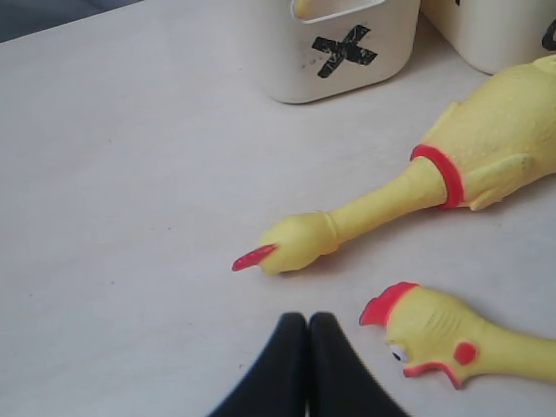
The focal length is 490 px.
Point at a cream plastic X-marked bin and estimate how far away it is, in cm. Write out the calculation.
Location: (348, 45)
Edge pixels: (241, 51), (411, 51)
Apparent size = 411 - 241 = 170 px
True size ≈ 15.6 cm
Distance = focal length * true size / apparent size = 490 * 15.6 / 170 = 45.0 cm
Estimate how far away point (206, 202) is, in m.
0.417
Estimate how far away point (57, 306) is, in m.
0.380
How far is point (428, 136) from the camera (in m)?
0.361
